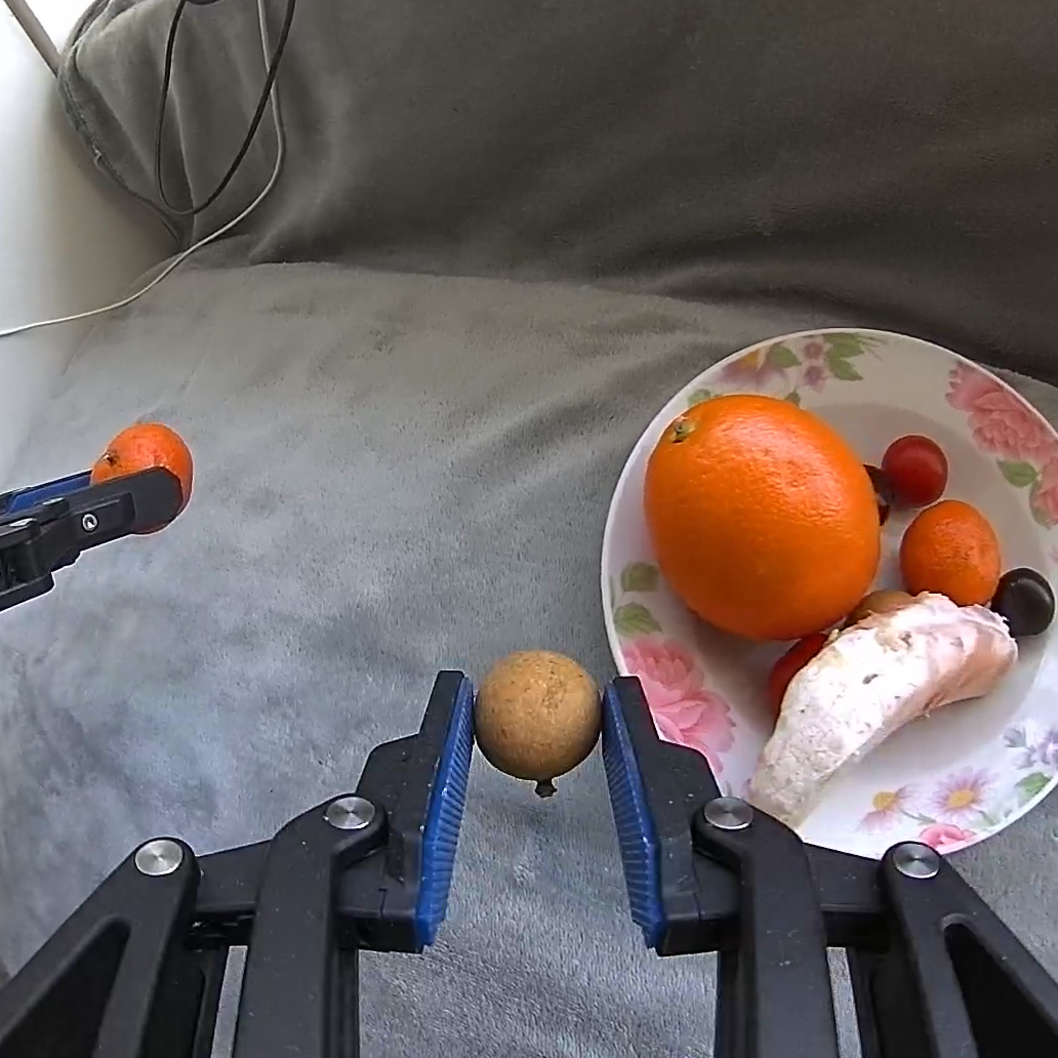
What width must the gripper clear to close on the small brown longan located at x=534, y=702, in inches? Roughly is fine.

My estimate is 1 in.

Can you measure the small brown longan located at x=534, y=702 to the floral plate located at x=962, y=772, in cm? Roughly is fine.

The distance is about 14 cm.

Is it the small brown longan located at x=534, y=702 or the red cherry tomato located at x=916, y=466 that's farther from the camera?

Looks like the red cherry tomato.

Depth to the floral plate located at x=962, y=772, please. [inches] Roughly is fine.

It's 6 in away.

